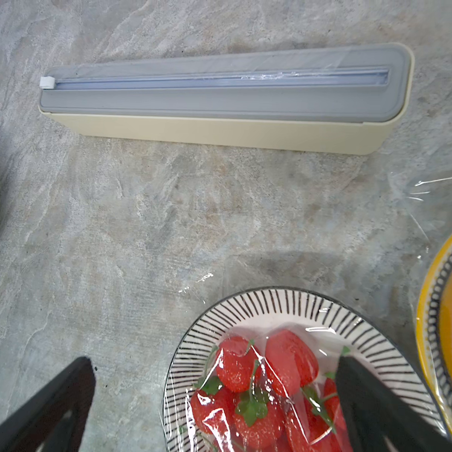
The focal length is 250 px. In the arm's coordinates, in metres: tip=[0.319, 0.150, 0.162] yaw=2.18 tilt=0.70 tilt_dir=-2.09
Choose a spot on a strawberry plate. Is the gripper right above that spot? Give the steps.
Strawberry plate: pixel (249, 309)
Going straight down, the gripper lands at: (274, 314)
Error right in the picture ≈ -0.020 m
Error up in the picture ≈ 0.004 m
Picture right, in the arm's axes = (cos(yaw), sin(yaw)) = (cos(2.18), sin(2.18)) = (-0.572, 0.820)
Picture up, in the arm's axes = (-sin(yaw), cos(yaw)) = (-0.820, -0.572)
Move = error right × picture right + error up × picture up = -0.020 × (-0.572, 0.820) + 0.004 × (-0.820, -0.572) = (0.008, -0.019) m
Target = tip + move = (0.319, 0.150) + (0.008, -0.019) = (0.327, 0.131) m
Length of the move = √(0.008² + (-0.019)²) = 0.021 m
Lined up (within 0.02 m)? 0.021 ≥ 0.02, so no
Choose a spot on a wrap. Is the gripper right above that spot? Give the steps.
Wrap: pixel (268, 376)
Going straight down, the gripper lands at: (274, 314)
Error right in the picture ≈ -0.003 m
Error up in the picture ≈ -0.041 m
Picture right, in the arm's axes = (cos(yaw), sin(yaw)) = (cos(2.18), sin(2.18)) = (-0.572, 0.820)
Picture up, in the arm's axes = (-sin(yaw), cos(yaw)) = (-0.820, -0.572)
Move = error right × picture right + error up × picture up = -0.003 × (-0.572, 0.820) + (-0.041) × (-0.820, -0.572) = (0.035, 0.021) m
Target = tip + move = (0.319, 0.150) + (0.035, 0.021) = (0.354, 0.171) m
Length of the move = √(0.035² + 0.021²) = 0.041 m
Lined up (within 0.02 m)? 0.041 ≥ 0.02, so no
